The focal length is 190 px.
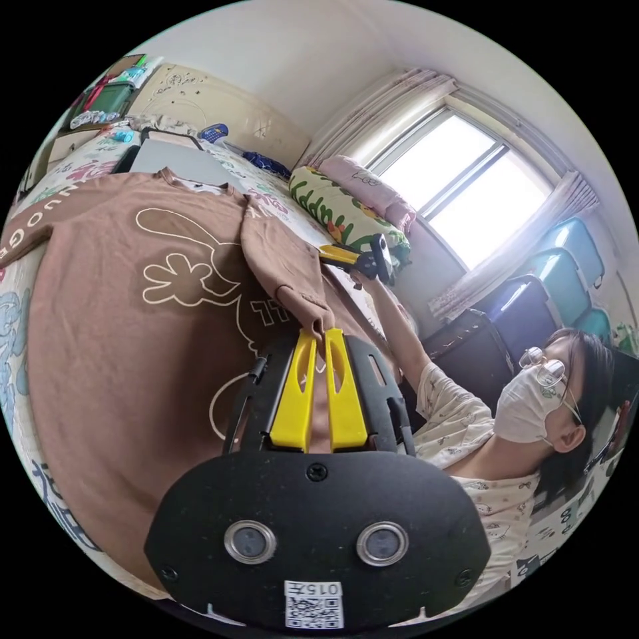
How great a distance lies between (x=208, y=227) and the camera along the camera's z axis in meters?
0.344

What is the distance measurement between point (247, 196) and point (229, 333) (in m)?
0.613

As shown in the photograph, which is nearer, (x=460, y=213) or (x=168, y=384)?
(x=168, y=384)

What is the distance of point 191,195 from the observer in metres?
0.369

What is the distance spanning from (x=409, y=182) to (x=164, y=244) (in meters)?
2.455

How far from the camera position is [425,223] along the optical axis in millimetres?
1473

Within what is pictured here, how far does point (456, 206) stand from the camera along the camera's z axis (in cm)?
142.4

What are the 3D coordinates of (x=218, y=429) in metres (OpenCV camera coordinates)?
(-0.108, 0.110, 0.161)

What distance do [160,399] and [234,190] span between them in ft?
2.325

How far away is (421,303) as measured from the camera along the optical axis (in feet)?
5.057

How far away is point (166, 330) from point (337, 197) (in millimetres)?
1385

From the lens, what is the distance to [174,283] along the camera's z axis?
0.720 ft

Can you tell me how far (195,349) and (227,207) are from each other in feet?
1.590

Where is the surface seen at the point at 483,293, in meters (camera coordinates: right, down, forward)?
(1.249, -0.243, 1.103)

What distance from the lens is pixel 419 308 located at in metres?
1.550

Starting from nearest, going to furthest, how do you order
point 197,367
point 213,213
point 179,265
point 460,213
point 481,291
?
point 197,367 → point 179,265 → point 213,213 → point 481,291 → point 460,213

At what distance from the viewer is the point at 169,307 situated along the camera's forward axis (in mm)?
198

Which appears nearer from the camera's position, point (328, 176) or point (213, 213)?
point (213, 213)

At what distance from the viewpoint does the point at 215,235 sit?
0.347 metres

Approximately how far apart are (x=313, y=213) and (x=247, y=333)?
1326 mm

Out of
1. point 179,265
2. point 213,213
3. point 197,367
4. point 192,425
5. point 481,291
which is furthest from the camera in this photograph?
point 481,291

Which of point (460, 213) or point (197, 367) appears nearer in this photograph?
point (197, 367)

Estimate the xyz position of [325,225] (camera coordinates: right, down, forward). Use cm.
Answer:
(3.2, -72.0, 123.4)
